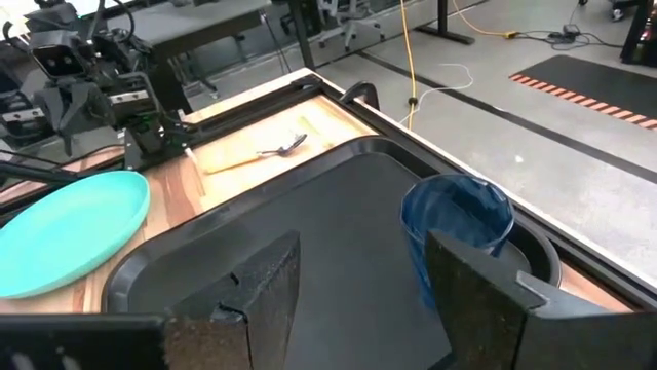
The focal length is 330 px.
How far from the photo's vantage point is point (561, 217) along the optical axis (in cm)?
134.1

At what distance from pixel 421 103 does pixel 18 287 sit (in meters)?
2.181

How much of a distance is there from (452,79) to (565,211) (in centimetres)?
138.6

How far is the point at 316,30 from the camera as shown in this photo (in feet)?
11.488

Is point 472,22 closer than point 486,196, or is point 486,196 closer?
point 486,196

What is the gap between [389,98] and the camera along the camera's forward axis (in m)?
2.422

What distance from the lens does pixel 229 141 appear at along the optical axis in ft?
2.197

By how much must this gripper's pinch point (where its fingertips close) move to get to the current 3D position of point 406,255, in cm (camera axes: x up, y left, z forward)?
(-6.1, -7.3, 27.4)

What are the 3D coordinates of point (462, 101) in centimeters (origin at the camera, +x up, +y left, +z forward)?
(55.2, -83.9, 216.1)

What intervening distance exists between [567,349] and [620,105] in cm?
237.3

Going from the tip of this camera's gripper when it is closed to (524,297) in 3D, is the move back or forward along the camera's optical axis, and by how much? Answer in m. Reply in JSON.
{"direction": "back", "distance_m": 0.047}

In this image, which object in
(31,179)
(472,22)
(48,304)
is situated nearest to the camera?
(48,304)

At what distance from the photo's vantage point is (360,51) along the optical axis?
10.570 ft

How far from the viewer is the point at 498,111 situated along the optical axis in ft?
6.550

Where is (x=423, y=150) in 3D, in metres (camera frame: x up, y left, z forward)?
(0.053, -0.133, 0.494)

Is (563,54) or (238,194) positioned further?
(563,54)

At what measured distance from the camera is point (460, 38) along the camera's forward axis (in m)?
2.934

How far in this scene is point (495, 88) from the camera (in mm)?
2199

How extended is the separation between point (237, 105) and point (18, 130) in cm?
41.0

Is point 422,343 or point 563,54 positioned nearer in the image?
point 422,343

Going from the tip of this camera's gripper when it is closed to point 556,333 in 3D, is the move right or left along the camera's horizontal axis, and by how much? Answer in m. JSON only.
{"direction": "right", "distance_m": 0.024}

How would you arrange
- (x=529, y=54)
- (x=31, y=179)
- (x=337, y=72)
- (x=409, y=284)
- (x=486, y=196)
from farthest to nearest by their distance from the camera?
(x=337, y=72), (x=529, y=54), (x=31, y=179), (x=409, y=284), (x=486, y=196)

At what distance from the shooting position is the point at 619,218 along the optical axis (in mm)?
1285

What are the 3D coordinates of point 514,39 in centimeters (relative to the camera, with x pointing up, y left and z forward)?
(120.8, -149.5, 272.2)

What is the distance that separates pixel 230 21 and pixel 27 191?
0.648m

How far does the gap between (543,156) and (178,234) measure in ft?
5.625

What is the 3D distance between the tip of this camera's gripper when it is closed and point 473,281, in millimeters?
40
